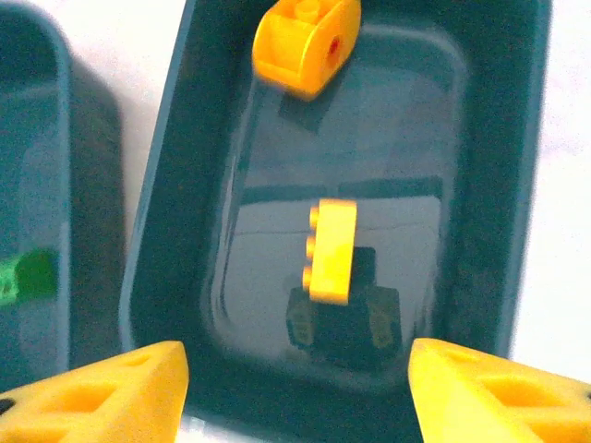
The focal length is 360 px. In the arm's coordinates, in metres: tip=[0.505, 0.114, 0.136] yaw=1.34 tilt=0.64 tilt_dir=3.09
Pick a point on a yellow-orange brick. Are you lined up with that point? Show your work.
Yellow-orange brick: at (331, 250)
Spot straight below the gripper: (324, 318)
Offset right in the image ≈ 0.007 m
Offset up in the image ≈ 0.037 m
Image right, in the arm's axes = (cos(yaw), sin(yaw)) = (cos(1.34), sin(1.34)) = (0.229, 0.973)
Image up, in the arm's axes = (-sin(yaw), cos(yaw)) = (-0.973, 0.229)
Move = offset right · image right + offset up · image up = 0.007 · (0.229, 0.973) + 0.037 · (-0.973, 0.229) = (-0.034, 0.015) m
New position = tip + move = (0.505, 0.114) + (-0.034, 0.015) = (0.471, 0.129) m
Length of the move = √((-0.034)² + 0.015²) = 0.037 m
Lined up (within 0.02 m)? 0.037 ≥ 0.02, so no
